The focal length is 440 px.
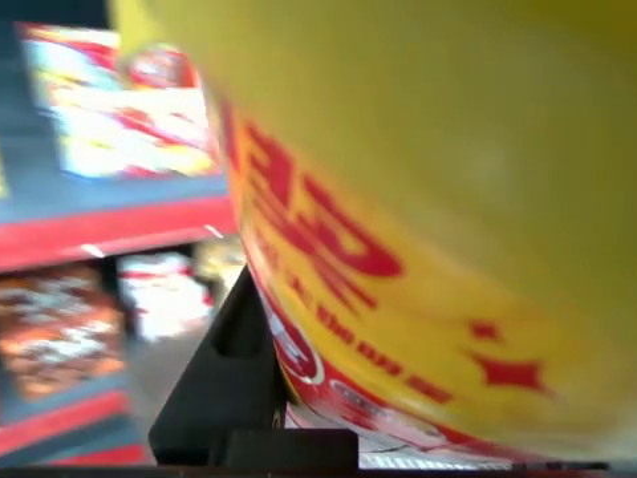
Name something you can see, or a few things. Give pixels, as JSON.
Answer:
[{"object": "held can", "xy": [490, 199]}]

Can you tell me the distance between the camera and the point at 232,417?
0.245 ft

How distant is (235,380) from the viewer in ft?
0.26

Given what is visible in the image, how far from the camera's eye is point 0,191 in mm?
437

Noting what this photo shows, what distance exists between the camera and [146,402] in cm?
40.8

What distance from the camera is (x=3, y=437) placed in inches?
24.62

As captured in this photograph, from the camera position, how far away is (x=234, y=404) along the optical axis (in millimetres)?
77

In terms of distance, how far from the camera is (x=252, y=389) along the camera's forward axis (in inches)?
3.10
